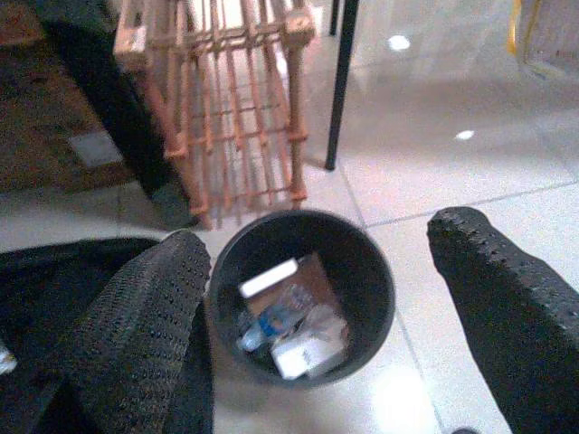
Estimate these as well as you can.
<question>What is the distance between the camera and the spot at (351, 169)? I need it in cm.</question>
<answer>Roughly 85.3 cm.</answer>
<question>What is the Euclidean distance between the spot at (351, 169) and the spot at (134, 295)? I need it in cm.</question>
<answer>Roughly 81.2 cm in a straight line.</answer>
<question>Check whether the distance from the camera to the spot at (538, 389) exceeds 8.7 cm.</question>
<answer>no</answer>
<question>If I'm looking through this camera, how far away is the spot at (118, 365)? I need it in cm.</question>
<answer>Close to 5.9 cm.</answer>
<question>how far behind the spot at (134, 295), depth-wise, is the spot at (369, 325)? I need it in cm.</question>
<answer>43.0 cm behind.</answer>
<question>Looking at this photo, what's the depth of the spot at (409, 228)? I need it in cm.</question>
<answer>About 78.2 cm.</answer>
